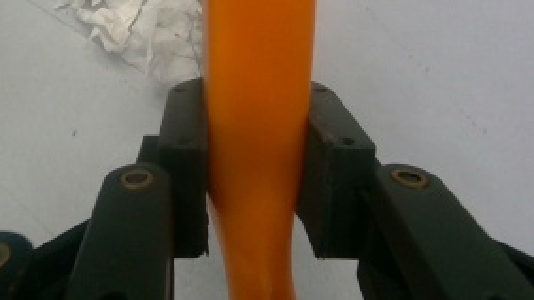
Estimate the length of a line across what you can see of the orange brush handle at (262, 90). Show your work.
Actual size ≈ 2.1 cm
Edge pixels: (206, 90), (308, 90)
Apparent size = 308 − 206 = 102 px
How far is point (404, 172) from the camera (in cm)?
7.3
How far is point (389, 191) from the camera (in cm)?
6.8
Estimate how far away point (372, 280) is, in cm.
7.1
